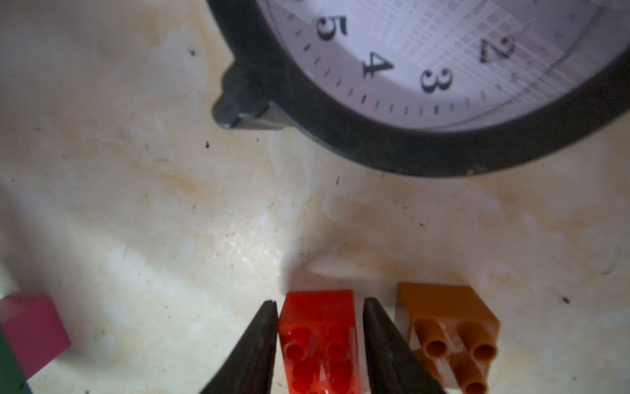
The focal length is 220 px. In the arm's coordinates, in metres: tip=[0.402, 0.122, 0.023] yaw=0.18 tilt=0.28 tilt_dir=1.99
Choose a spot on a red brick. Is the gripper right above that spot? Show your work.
Red brick: pixel (320, 340)
Where the gripper would land: (317, 320)
Gap right in the image ≈ 0.002 m
Gap up in the image ≈ -0.001 m
Image right, in the arm's axes = (cos(yaw), sin(yaw)) = (cos(0.18), sin(0.18)) = (0.984, 0.179)
Image up, in the arm's axes = (-sin(yaw), cos(yaw)) = (-0.179, 0.984)
Move = gap right × image right + gap up × image up = 0.002 × (0.984, 0.179) + (-0.001) × (-0.179, 0.984) = (0.002, -0.001) m
New position = tip + move = (0.402, 0.122) + (0.002, -0.001) = (0.404, 0.121) m
Distance to move = √(0.002² + (-0.001)²) = 0.002 m
Lined up (within 0.02 m)? 0.002 < 0.02, so yes
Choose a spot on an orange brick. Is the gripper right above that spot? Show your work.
Orange brick: pixel (447, 317)
Where the gripper would land: (317, 320)
Gap right in the image ≈ 0.049 m
Gap up in the image ≈ 0.010 m
Image right, in the arm's axes = (cos(yaw), sin(yaw)) = (cos(0.18), sin(0.18)) = (0.984, 0.179)
Image up, in the arm's axes = (-sin(yaw), cos(yaw)) = (-0.179, 0.984)
Move = gap right × image right + gap up × image up = 0.049 × (0.984, 0.179) + 0.010 × (-0.179, 0.984) = (0.046, 0.019) m
New position = tip + move = (0.402, 0.122) + (0.046, 0.019) = (0.448, 0.141) m
Distance to move = √(0.046² + 0.019²) = 0.050 m
Lined up (within 0.02 m)? 0.050 ≥ 0.02, so no
